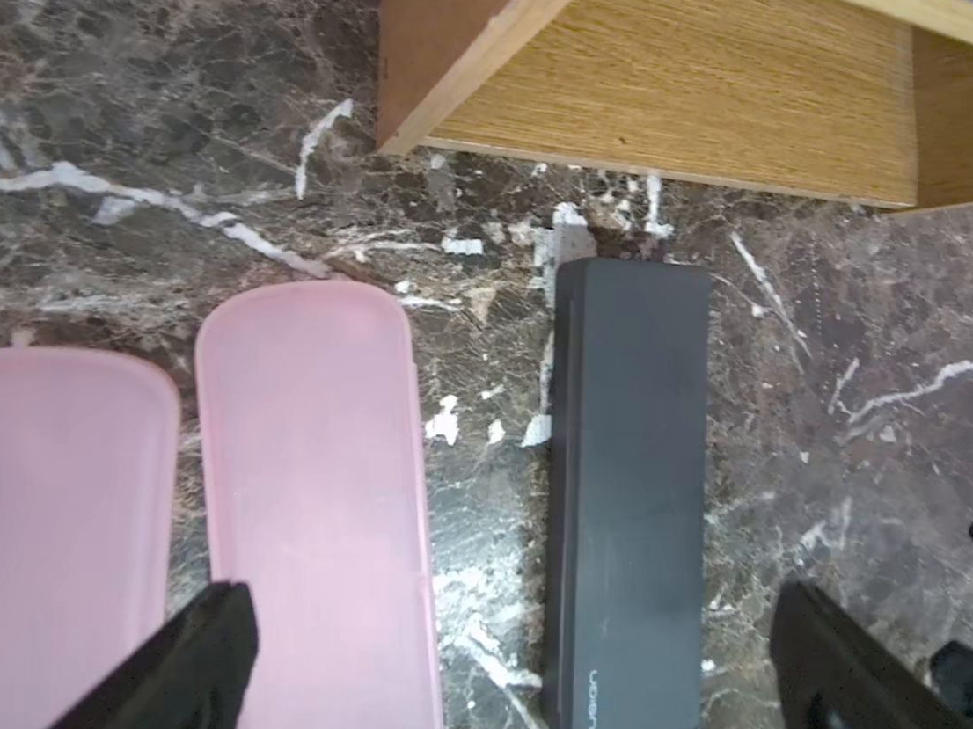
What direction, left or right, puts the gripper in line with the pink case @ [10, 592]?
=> Left
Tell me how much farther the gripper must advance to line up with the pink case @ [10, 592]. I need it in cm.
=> About 5.2 cm
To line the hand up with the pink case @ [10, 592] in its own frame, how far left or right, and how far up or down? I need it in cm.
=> Left 14.5 cm, down 6.5 cm
